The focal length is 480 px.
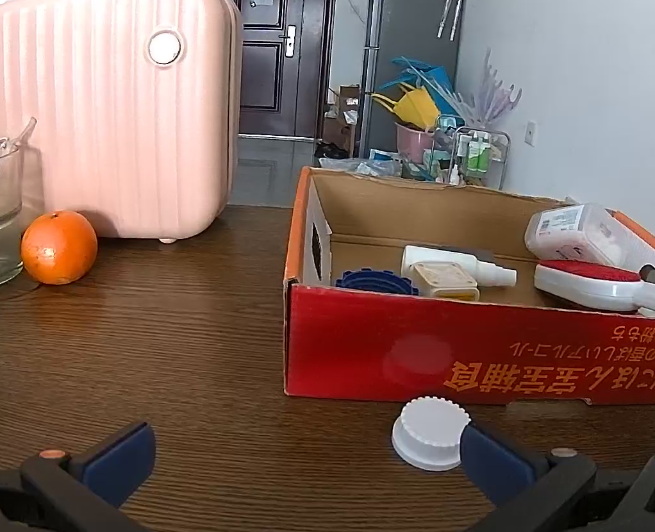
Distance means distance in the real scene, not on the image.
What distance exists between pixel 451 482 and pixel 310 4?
4.603 metres

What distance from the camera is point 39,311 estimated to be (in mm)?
306

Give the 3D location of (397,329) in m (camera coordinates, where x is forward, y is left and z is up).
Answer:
(0.230, -0.034, -0.031)

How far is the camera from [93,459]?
0.095 meters

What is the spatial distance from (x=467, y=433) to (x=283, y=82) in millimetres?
4628

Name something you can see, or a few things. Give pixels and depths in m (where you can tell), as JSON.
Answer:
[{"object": "white cap", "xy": [431, 433], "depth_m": 0.216}, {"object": "box", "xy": [491, 355], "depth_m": 0.238}, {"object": "blue cap", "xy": [373, 282]}, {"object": "white spray bottle", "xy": [466, 261], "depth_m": 0.375}, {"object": "pink case", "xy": [88, 111], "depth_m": 0.345}, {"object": "clear tub", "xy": [581, 230]}]

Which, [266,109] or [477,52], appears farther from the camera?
[266,109]

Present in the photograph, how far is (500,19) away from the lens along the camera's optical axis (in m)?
1.984

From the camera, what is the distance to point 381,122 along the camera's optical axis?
9.267 feet

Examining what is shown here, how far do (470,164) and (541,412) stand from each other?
1.685 m

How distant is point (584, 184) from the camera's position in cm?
130.8

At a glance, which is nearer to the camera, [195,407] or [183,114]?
[195,407]

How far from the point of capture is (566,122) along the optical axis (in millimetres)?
1425

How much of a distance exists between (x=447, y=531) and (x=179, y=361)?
17.8 centimetres

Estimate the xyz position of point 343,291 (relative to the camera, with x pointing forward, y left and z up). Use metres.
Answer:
(0.222, -0.008, -0.012)

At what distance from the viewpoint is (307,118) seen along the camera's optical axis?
451.4cm

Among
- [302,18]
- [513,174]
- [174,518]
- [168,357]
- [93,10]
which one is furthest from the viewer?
[302,18]

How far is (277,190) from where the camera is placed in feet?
10.265
